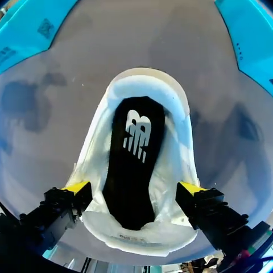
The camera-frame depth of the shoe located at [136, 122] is 0.130 m.
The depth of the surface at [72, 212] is 0.063 m.
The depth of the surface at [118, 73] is 0.164 m.
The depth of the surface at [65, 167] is 0.187 m.
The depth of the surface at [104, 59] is 0.161 m.
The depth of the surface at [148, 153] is 0.136 m.
